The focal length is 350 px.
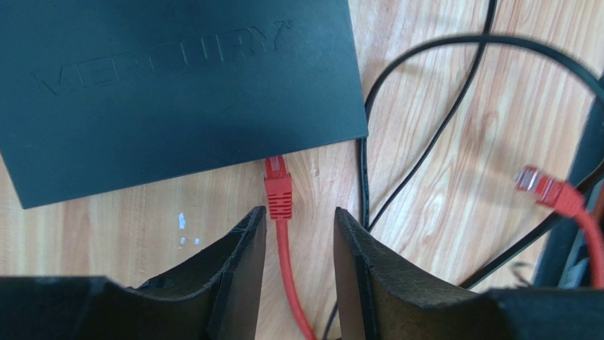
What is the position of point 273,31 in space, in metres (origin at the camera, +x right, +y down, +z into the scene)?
(-0.012, -0.058, 0.149)

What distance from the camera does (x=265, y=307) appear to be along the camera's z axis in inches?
8.01

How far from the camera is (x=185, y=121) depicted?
0.153 metres

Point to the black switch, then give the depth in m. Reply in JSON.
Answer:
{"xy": [160, 73], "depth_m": 0.149}

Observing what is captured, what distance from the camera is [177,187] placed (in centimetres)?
18.5

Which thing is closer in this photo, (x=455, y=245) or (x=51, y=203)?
(x=51, y=203)

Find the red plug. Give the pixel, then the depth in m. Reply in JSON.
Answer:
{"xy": [277, 189], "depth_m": 0.172}

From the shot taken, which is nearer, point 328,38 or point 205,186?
point 328,38

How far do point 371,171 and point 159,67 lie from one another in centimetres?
11.6

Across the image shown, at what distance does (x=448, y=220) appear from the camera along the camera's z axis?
0.661 ft

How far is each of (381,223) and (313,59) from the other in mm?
99

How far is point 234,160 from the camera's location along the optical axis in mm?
159

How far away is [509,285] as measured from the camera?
216 mm

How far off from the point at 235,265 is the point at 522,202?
0.610 feet

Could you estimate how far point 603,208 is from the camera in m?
0.210

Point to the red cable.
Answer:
[290,290]

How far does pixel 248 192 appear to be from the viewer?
0.618ft

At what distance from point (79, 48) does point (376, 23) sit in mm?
134

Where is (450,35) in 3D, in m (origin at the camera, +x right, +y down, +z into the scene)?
(0.076, -0.069, 0.180)
